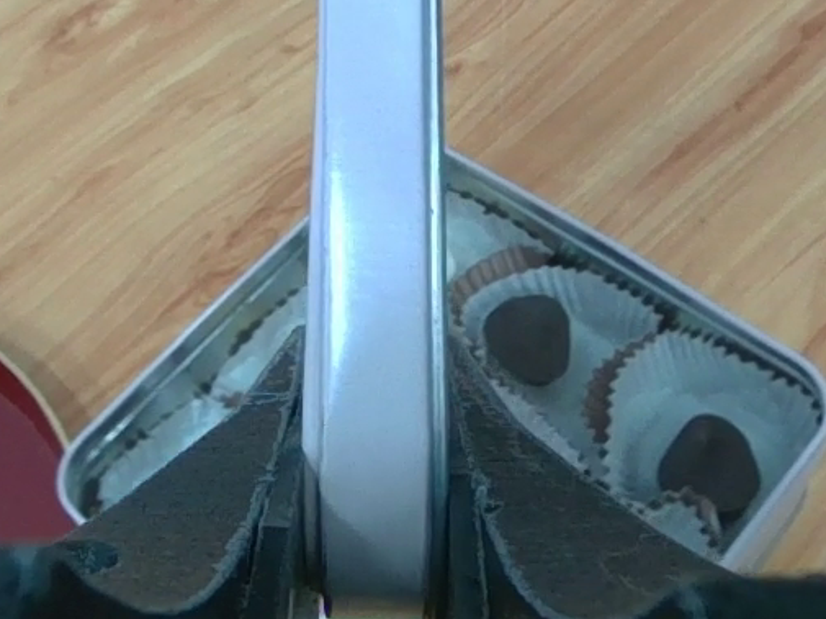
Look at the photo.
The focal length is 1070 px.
The real width of the chocolate at (x=532, y=323) is roughly 0.030 m.
